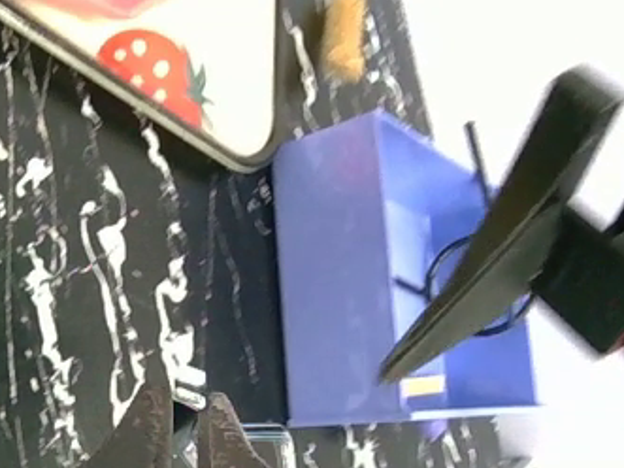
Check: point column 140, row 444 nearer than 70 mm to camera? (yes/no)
no
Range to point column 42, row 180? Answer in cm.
29.8
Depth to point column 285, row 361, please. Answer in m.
0.418
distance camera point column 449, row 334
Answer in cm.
28.6
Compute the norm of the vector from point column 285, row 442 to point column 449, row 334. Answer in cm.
15.5
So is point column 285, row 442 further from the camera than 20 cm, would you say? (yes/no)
yes
